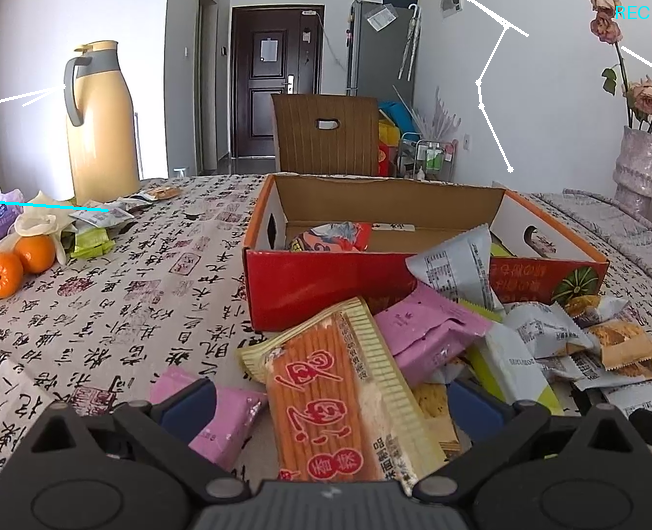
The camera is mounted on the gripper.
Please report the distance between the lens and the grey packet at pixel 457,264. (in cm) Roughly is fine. About 24 cm.
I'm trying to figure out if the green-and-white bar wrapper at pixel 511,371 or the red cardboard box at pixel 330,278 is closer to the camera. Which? The green-and-white bar wrapper.
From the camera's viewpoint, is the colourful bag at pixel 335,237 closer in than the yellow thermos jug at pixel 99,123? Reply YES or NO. YES.
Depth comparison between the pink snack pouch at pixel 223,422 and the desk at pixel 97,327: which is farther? The desk.
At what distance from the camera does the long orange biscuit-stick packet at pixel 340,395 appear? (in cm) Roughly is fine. About 18 cm.
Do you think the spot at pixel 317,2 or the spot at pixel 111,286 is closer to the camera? The spot at pixel 111,286.
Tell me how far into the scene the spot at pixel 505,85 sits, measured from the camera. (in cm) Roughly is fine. About 141 cm.
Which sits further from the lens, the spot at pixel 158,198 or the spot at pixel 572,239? The spot at pixel 158,198.
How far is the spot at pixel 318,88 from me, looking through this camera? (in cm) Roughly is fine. About 433 cm.
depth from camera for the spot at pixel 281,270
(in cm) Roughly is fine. About 25 cm.
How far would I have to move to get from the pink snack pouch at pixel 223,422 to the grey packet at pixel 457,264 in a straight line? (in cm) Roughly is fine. About 18 cm.
